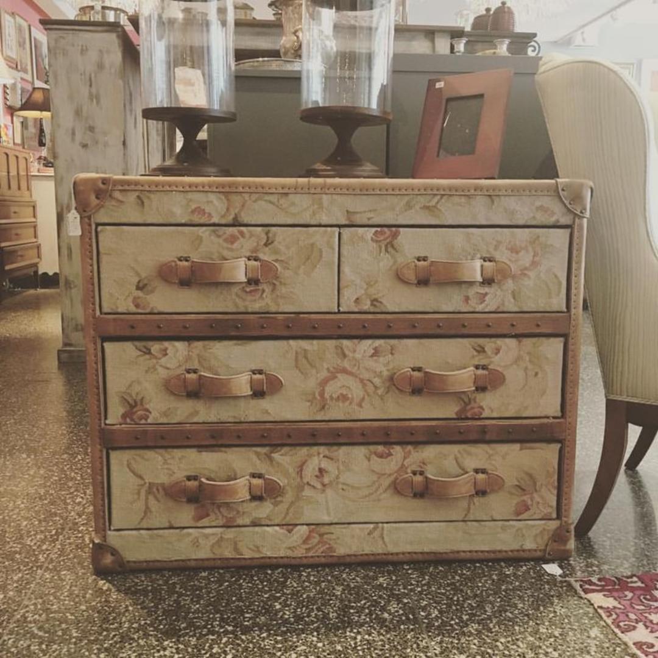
Q: Quick sanity check: the leather corner cap at 91,192 more than 0.85 m out from the camera?
A: yes
Q: Compute the depth of the fabric covered dresser at 331,368 in camera coordinates.
A: roughly 2.09 m
Q: I need to know if the leather trim on dresser at 333,326 is closer than 2.7 m to the camera.
A: yes
Q: How far from the leather trim on dresser at 333,326 is the leather corner cap at 91,192?
A: roughly 0.52 m
Q: depth from camera for the white paper tag at 190,87
A: roughly 2.29 m
Q: Estimate the true distance between the fabric covered dresser at 331,368 and the wide drawer at 330,379.
A: roughly 0.02 m
Q: Determine the distance from the spot at 250,440 to the white paper tag at 190,87.
A: roughly 0.76 m
